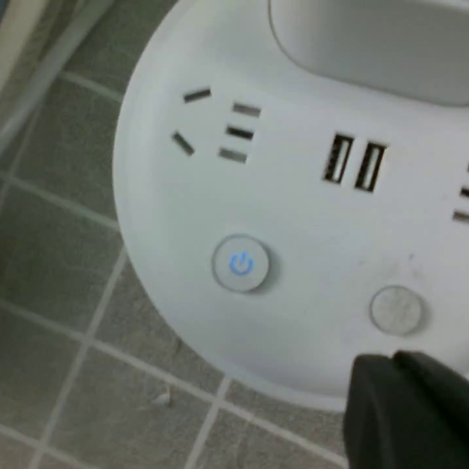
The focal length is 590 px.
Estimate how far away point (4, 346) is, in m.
0.203
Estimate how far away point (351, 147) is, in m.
0.159
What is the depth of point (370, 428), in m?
0.106
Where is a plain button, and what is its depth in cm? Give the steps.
Location: (397, 311)
Edge pixels: (373, 299), (420, 322)
Apparent size = √((420 - 373)² + (322 - 299)²) = 52 px
True size ≈ 1.4 cm
Depth = focal length × true size / apparent size = 590 × 1.4 / 52 = 15.9 cm
